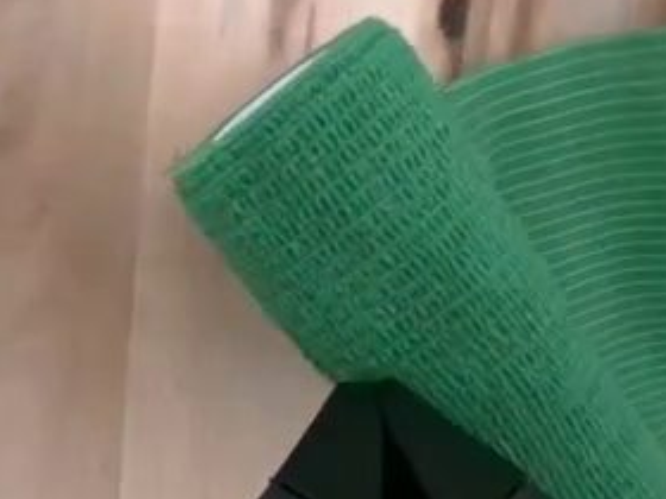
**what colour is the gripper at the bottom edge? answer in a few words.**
it's black

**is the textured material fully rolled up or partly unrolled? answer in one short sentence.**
it's partly unrolled.

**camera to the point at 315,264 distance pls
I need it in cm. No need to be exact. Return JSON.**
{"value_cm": 10}

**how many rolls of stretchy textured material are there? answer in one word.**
one

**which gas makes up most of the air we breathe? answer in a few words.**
it's nitrogen

